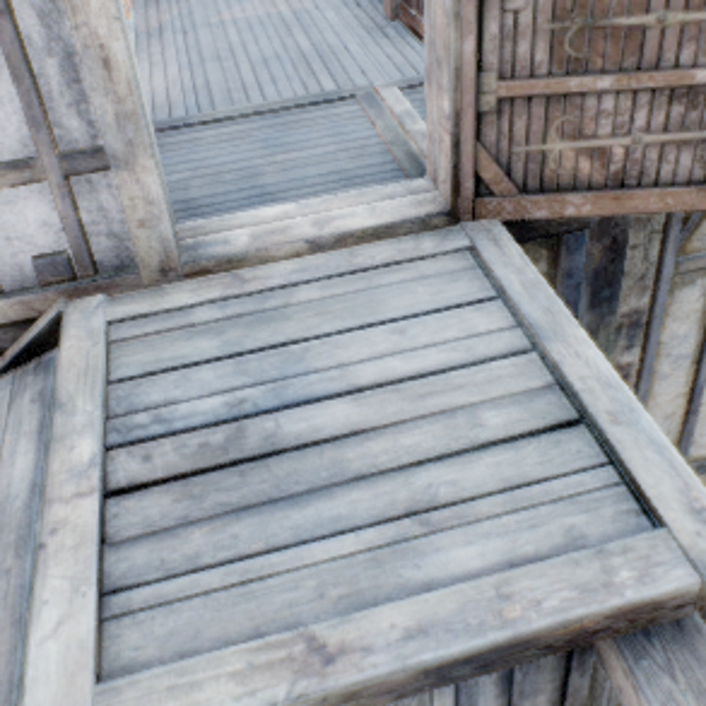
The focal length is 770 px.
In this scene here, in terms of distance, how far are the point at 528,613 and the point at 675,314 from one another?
2.74 m

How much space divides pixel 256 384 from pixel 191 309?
1.76 feet

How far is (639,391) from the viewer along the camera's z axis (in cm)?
458

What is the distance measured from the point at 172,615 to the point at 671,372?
11.3 ft

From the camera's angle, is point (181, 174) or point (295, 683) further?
point (181, 174)

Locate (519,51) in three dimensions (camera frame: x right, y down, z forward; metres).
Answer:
(0.63, -1.16, 2.82)

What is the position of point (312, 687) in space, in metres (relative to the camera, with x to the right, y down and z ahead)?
(-0.10, 0.78, 1.96)

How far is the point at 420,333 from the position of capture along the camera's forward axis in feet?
9.45

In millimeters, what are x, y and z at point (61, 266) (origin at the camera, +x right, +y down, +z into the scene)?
(-1190, -367, 3112)

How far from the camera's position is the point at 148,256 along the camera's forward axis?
3156mm

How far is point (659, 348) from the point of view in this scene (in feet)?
14.5

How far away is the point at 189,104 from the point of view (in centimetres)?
478

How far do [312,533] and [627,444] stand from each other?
979 millimetres

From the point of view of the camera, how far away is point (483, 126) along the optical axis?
303 centimetres

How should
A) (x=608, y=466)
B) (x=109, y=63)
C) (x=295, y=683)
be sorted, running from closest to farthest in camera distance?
(x=295, y=683), (x=608, y=466), (x=109, y=63)

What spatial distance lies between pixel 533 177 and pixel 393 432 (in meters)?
1.34

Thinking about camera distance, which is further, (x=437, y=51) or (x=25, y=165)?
(x=437, y=51)

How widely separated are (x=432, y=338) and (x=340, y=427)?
53cm

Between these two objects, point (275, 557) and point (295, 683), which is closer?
point (295, 683)

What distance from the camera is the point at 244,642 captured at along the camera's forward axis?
208 cm

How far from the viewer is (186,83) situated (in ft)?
16.6

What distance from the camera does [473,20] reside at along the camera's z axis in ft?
8.98

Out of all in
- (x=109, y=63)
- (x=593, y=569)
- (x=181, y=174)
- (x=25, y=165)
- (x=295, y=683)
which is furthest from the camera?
(x=181, y=174)
